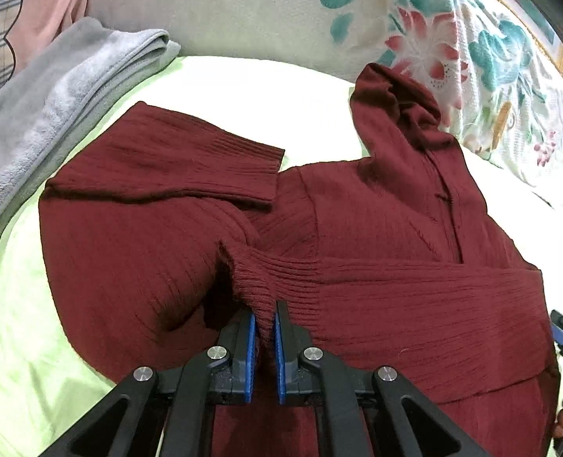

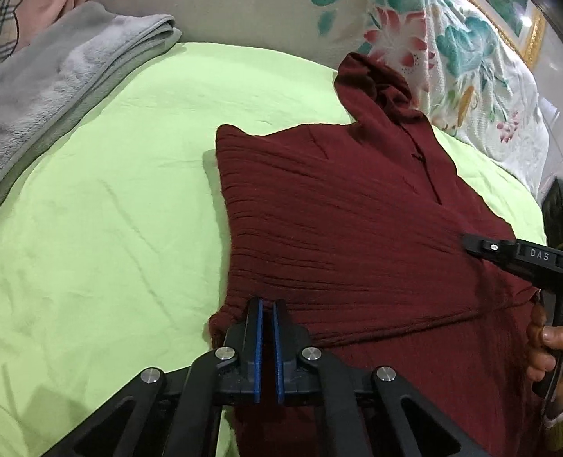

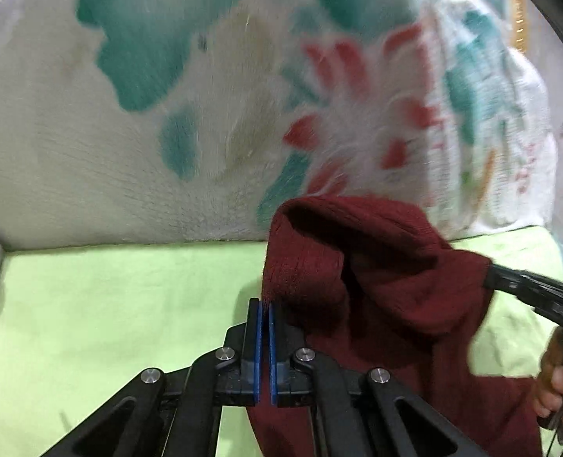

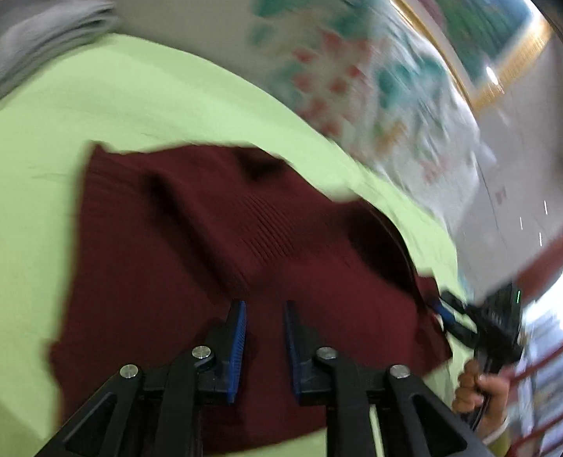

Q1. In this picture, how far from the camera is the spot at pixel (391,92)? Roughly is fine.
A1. 44 cm

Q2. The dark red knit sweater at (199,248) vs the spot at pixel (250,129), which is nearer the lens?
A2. the dark red knit sweater at (199,248)

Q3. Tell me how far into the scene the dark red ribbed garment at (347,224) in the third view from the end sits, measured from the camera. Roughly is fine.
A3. 16 cm

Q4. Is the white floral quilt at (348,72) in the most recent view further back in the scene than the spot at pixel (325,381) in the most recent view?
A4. yes

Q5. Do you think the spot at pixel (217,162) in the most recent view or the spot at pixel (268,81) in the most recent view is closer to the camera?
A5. the spot at pixel (217,162) in the most recent view

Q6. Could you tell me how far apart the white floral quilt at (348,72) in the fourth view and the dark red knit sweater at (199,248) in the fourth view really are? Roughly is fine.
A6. 43 cm

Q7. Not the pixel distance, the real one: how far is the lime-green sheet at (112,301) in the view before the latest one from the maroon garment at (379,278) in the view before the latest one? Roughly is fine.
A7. 18 cm

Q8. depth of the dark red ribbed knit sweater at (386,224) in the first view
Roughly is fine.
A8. 18 cm

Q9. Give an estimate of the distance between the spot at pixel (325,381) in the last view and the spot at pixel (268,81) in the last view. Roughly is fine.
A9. 45 cm

